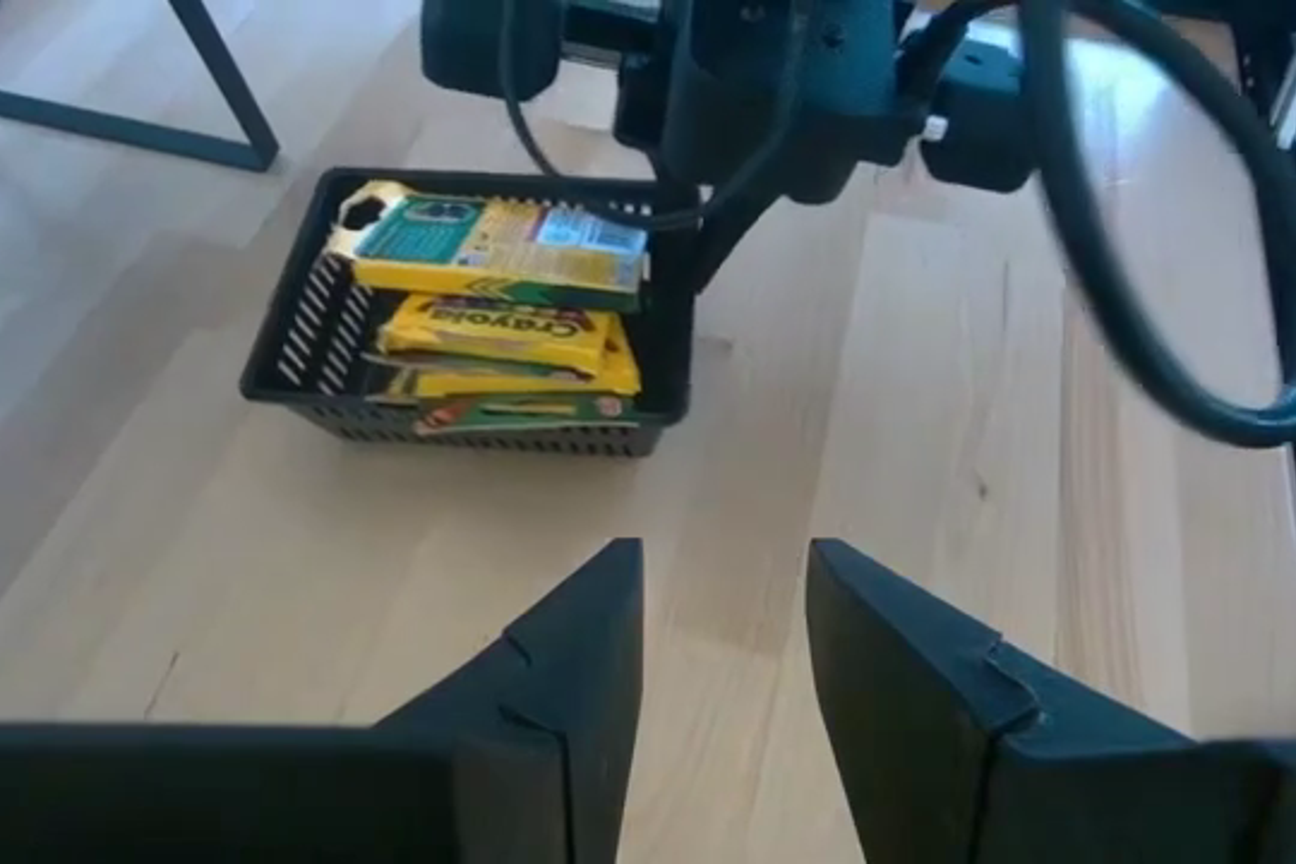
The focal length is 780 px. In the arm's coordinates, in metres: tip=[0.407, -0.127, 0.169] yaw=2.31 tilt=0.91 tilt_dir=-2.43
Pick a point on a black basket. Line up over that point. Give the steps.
Black basket: at (310, 363)
Where the gripper would land: (663, 773)
Gap right in the picture ≈ -0.132 m
Gap up in the picture ≈ 0.134 m
Picture right, in the arm's axes = (cos(yaw), sin(yaw)) = (cos(2.31), sin(2.31)) = (-0.674, 0.739)
Picture up, in the arm's axes = (-sin(yaw), cos(yaw)) = (-0.739, -0.674)
Move = gap right × picture right + gap up × picture up = -0.132 × (-0.674, 0.739) + 0.134 × (-0.739, -0.674) = (-0.010, -0.188) m
New position = tip + move = (0.407, -0.127) + (-0.010, -0.188) = (0.397, -0.315) m
Distance to move = √((-0.010)² + (-0.188)²) = 0.188 m
Already lined up (within 0.02 m)? 0.188 ≥ 0.02, so no
